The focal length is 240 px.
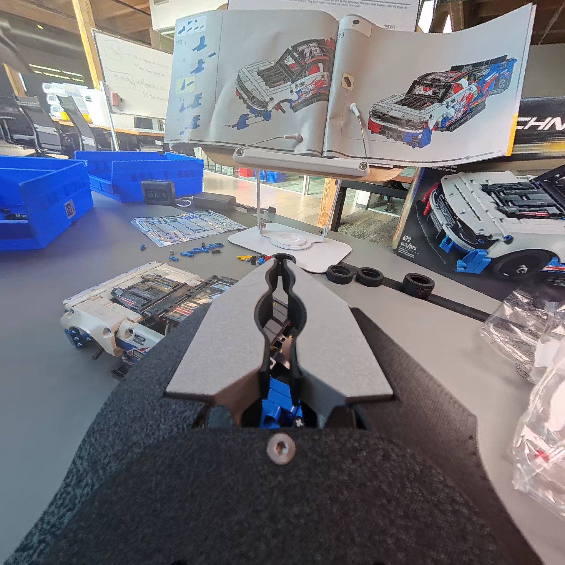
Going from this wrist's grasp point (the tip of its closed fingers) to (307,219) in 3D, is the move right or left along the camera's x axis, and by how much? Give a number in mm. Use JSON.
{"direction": "right", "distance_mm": 314}

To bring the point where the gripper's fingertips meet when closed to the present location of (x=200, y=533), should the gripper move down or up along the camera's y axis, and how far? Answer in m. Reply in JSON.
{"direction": "down", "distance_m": 0.056}

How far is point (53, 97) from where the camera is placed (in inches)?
150.19

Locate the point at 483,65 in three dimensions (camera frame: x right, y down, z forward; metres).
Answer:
(0.280, -0.303, 0.331)

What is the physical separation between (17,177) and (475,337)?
90.6 cm

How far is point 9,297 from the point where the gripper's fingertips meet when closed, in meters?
0.352

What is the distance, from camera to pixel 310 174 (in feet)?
1.259

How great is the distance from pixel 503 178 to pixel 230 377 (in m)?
0.454

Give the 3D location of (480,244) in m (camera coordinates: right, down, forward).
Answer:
(0.312, -0.060, 0.375)

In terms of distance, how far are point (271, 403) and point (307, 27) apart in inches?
18.91

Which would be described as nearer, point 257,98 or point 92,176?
point 257,98

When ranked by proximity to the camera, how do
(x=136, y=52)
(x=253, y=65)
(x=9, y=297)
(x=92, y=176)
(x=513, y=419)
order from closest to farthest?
(x=513, y=419) < (x=9, y=297) < (x=253, y=65) < (x=92, y=176) < (x=136, y=52)

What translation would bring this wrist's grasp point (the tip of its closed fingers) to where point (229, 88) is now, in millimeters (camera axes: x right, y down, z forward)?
(-79, -277, 204)

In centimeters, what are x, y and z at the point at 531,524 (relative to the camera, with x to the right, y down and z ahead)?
(15.5, 15.1, 14.8)

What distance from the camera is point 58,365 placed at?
21.3 centimetres

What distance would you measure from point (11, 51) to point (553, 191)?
2.369 ft

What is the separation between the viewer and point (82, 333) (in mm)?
229

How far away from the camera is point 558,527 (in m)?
0.148

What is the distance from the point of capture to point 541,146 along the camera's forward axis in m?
0.298

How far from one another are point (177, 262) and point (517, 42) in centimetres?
56.2

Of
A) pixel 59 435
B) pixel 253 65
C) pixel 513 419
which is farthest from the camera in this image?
pixel 253 65

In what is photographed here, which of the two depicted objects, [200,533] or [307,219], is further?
[307,219]

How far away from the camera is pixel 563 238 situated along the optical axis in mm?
302

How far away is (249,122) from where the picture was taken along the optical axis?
36.3cm

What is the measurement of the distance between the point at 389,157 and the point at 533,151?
0.558ft

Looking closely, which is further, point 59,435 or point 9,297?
point 9,297

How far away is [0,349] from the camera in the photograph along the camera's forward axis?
222mm
